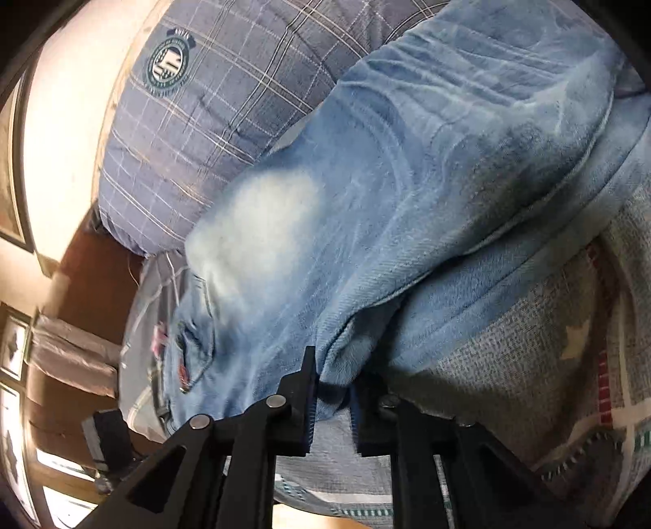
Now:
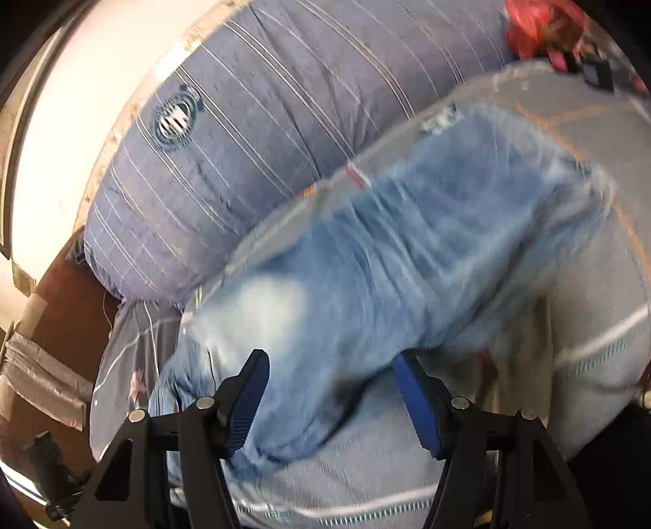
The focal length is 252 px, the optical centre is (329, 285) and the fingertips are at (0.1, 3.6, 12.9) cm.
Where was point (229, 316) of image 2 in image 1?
[224, 232]
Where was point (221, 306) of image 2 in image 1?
[214, 222]
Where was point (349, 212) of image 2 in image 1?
[361, 67]
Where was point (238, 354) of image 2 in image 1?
[239, 281]
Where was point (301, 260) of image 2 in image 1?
[309, 144]
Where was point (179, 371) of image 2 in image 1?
[186, 315]
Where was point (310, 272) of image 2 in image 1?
[320, 153]
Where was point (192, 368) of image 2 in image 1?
[195, 307]
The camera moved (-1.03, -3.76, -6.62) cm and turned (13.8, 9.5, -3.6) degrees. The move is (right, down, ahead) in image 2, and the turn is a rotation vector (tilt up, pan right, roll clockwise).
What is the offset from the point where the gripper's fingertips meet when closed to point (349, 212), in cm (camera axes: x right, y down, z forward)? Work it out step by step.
Match in image 1: (361, 67)
Lens distortion: too large to triangulate
Estimated depth ~ 21.0 cm
Right of the camera ~ 1.7 cm
Down from the camera ~ -6.4 cm
Offset = (right, down, depth) - fingertips = (1.7, -6.4, 21.0) - (0.1, 3.6, 12.9) = (1.6, -10.0, 8.1) cm
Between the fingers? no
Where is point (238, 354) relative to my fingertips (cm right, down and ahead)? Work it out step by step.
Match in image 1: (239, 281)
Lens distortion: small
Corrected for the turn = (239, 281) rotated by (-13.8, -9.5, 3.6) degrees = (184, 337)
Disparity in x = 184 - 238 = -54 px
Pixels from centre = 184 - 329 = -145 px
Depth = (focal length * move right - pixels from centre * move ahead) / disparity = (252 * (-1.03) - (-145) * (-6.62)) / (-54) = (-259.56 - 959.9) / (-54) = -1219.46 / (-54) = 22.6 cm
Right of the camera ~ -8.8 cm
Down from the camera ~ 6.6 cm
Offset = (right, down, depth) - fingertips = (-8.8, 6.6, 22.6) - (0.1, 3.6, 12.9) = (-8.9, 3.0, 9.7) cm
Between the fingers? no
